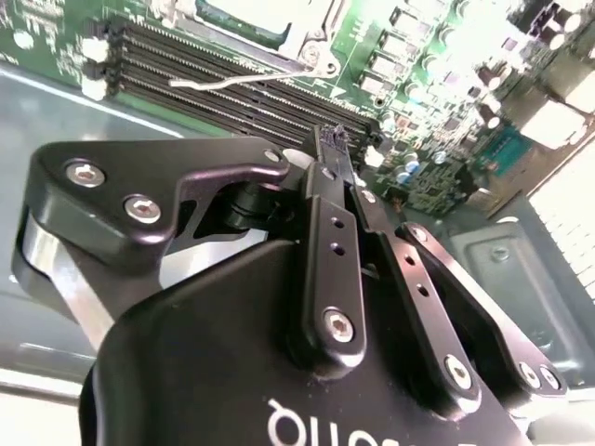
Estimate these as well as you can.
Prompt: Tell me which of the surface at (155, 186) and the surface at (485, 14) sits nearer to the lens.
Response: surface at (155, 186)

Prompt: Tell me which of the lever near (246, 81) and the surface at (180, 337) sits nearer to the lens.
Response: surface at (180, 337)

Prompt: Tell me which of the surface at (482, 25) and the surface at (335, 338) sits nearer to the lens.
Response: surface at (335, 338)

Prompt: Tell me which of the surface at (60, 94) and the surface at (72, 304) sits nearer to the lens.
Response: surface at (72, 304)

